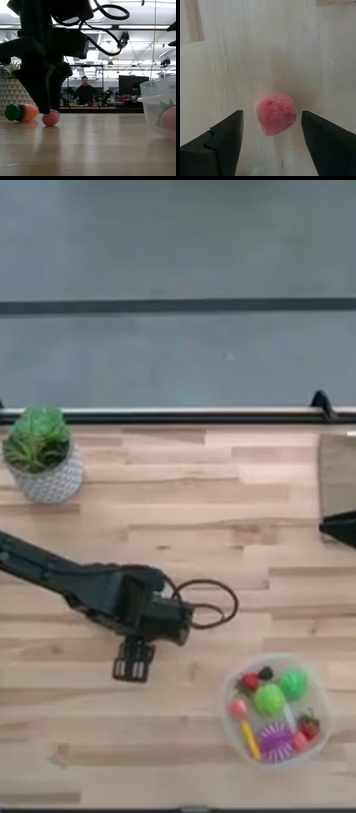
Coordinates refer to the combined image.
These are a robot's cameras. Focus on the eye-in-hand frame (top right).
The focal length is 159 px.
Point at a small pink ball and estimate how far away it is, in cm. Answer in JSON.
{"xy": [275, 114], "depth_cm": 10.1}
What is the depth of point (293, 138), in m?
0.130
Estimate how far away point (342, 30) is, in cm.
11.3
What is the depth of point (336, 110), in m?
0.122
